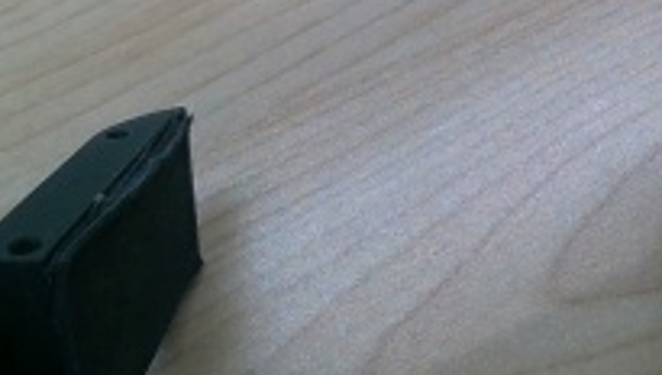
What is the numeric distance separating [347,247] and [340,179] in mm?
11

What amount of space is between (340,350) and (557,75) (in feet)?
0.18

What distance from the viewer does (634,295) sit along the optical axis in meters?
0.10

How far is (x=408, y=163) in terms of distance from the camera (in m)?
0.11

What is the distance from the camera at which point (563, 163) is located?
0.350 ft

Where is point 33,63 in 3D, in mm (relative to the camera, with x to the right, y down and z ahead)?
(-50, -21, 122)

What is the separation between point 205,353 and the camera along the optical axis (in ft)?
0.33

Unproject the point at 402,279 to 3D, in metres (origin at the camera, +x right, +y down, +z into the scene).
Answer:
(0.010, 0.013, 0.102)

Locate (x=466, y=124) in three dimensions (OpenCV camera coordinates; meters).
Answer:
(0.022, -0.010, 0.111)

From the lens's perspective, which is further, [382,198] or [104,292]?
[382,198]

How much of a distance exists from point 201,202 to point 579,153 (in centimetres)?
5.9

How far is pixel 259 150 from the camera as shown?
112 millimetres

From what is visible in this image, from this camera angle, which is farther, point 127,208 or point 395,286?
point 395,286

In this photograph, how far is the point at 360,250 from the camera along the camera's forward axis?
10.5 cm

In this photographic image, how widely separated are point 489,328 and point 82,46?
3.21 inches

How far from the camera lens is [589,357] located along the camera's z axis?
0.10m

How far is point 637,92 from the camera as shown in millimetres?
110

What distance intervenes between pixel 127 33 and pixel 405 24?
48mm

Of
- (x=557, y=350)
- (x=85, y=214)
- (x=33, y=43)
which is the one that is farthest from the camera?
(x=33, y=43)

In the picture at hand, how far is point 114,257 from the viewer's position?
7.1 cm

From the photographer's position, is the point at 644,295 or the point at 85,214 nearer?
the point at 85,214

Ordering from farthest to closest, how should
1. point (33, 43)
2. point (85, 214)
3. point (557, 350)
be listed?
point (33, 43)
point (557, 350)
point (85, 214)

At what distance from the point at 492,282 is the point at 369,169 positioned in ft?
0.08
